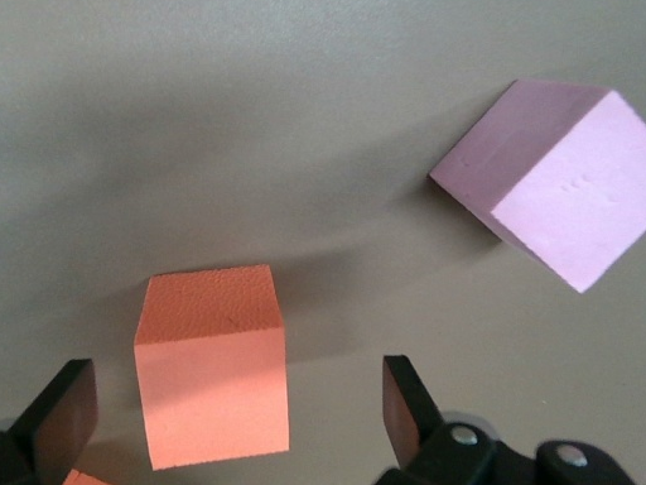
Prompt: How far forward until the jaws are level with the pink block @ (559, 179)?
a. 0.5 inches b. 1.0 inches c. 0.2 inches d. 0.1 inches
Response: b

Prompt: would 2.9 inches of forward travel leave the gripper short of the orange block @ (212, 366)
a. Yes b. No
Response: b

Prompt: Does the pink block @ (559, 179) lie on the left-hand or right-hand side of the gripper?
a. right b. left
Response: a

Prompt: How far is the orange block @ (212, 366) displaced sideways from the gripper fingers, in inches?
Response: Left: 0.5 inches

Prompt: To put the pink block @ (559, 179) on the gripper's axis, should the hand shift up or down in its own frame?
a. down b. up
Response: b

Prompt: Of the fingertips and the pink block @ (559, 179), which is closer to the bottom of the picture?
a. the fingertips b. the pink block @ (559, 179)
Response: a

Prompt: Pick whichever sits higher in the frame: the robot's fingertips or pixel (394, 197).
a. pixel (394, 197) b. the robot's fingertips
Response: a

